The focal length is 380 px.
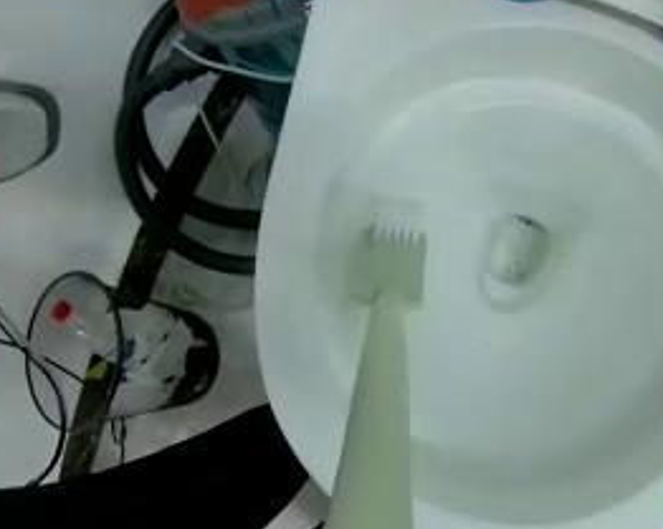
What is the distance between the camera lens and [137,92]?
59.7cm

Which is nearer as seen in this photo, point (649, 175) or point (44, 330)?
point (649, 175)

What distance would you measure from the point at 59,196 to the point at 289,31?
1.475 ft

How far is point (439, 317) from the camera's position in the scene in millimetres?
360

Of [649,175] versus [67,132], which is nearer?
[649,175]

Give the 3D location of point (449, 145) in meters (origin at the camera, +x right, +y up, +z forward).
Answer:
(0.107, 0.115, 0.355)

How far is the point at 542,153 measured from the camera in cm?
35.0

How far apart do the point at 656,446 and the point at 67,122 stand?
825mm

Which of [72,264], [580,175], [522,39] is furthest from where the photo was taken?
[72,264]

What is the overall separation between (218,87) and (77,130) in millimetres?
308

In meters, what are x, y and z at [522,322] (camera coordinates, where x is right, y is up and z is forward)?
(0.199, -0.054, 0.367)

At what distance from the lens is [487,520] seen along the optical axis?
18.2cm

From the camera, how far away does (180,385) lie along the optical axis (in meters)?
0.62

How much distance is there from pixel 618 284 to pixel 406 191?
0.712 ft

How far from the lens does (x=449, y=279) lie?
39.3 cm

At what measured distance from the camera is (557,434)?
252mm

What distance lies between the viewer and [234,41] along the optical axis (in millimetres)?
474

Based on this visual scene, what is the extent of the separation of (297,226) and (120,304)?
1.755 ft

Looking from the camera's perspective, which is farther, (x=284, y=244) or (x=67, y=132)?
(x=67, y=132)

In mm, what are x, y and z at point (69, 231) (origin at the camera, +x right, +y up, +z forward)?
(-457, 76, 626)

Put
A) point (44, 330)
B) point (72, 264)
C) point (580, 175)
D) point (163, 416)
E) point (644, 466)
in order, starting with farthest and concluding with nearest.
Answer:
1. point (163, 416)
2. point (72, 264)
3. point (44, 330)
4. point (580, 175)
5. point (644, 466)

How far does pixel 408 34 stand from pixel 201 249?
0.51m

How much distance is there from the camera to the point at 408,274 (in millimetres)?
312
